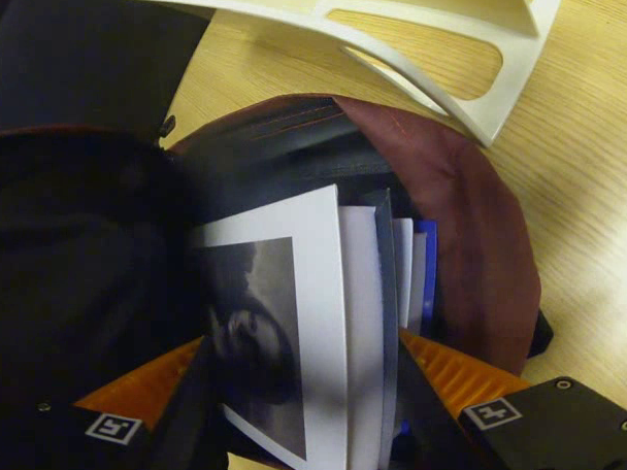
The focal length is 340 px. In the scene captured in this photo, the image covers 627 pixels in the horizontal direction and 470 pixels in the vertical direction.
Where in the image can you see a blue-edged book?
[429,270]

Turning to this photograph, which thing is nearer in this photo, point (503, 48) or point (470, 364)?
point (470, 364)

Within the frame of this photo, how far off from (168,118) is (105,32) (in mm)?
199

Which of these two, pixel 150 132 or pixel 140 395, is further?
pixel 150 132

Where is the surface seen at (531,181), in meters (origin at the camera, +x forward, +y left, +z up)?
(0.154, -0.123, 0.030)

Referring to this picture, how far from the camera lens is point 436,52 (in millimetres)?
181

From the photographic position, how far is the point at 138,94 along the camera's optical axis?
41.0 cm

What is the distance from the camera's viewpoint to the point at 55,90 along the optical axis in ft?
0.975

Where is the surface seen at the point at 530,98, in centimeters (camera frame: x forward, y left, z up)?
(14.6, -12.9, 8.4)

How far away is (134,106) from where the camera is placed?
41.9 centimetres

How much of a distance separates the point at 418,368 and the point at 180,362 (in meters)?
0.085

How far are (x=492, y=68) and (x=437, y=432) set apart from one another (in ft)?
0.690

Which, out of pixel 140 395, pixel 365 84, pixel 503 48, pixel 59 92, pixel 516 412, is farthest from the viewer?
pixel 59 92

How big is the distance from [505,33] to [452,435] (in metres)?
0.229

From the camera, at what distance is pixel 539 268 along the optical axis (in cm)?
15.1

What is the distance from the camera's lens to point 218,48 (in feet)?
1.234

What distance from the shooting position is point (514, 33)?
0.459 feet

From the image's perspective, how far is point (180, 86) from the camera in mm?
451
